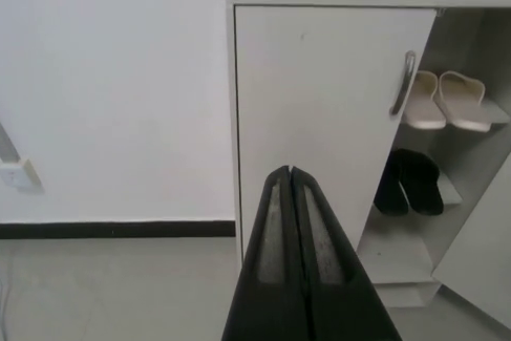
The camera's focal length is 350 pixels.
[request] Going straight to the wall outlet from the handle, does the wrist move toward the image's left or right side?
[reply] left
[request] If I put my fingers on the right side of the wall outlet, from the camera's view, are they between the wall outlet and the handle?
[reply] yes
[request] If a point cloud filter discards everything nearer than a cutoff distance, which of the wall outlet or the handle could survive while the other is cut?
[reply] the wall outlet
